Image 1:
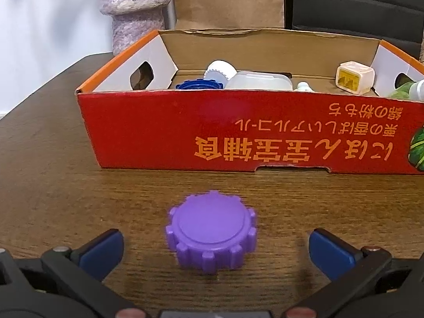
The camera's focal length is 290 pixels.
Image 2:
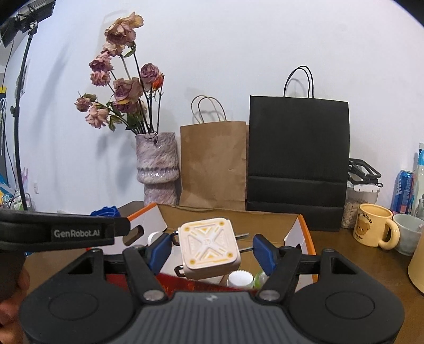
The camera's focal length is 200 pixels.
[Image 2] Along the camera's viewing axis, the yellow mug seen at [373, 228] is 32.8cm out.
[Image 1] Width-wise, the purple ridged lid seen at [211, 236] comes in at 5.2cm.
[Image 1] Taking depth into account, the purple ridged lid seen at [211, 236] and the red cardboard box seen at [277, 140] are 8.8cm apart.
